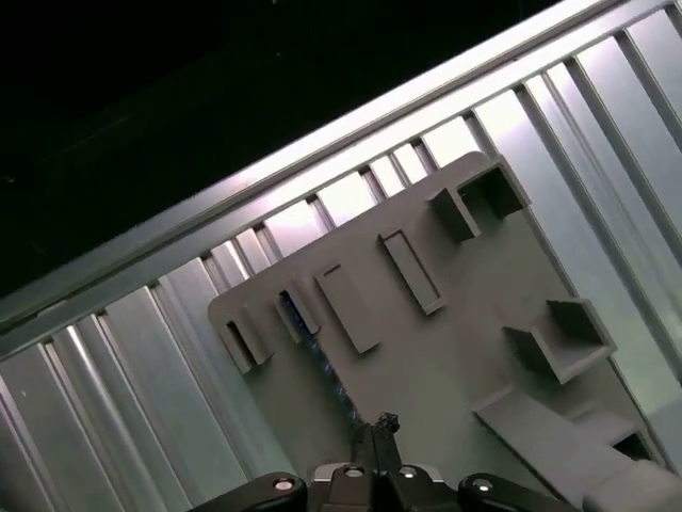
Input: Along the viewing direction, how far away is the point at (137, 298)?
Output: 27.5 cm
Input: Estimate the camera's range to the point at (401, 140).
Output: 28.0 cm
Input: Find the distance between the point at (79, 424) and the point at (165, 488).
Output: 7.0 cm
